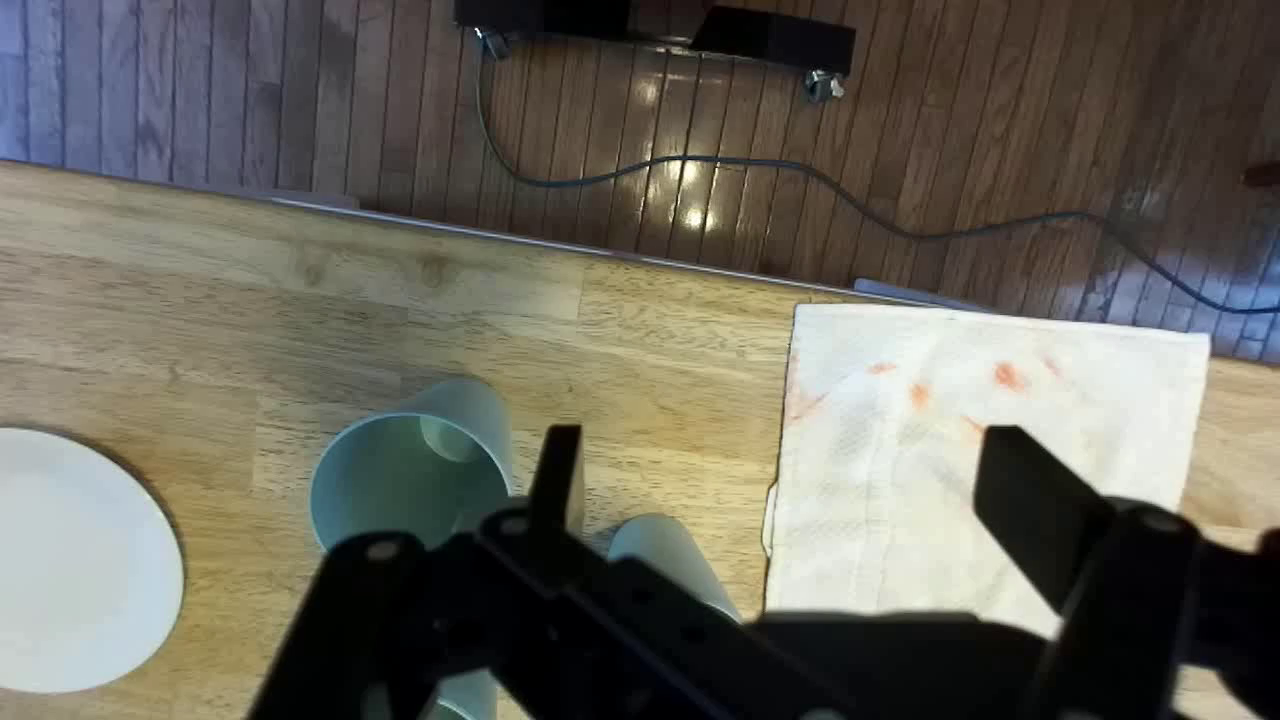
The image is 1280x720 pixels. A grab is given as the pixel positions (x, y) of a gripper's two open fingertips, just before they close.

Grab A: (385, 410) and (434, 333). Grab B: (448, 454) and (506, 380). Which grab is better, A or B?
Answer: B

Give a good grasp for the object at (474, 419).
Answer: [[451, 455], [497, 377]]

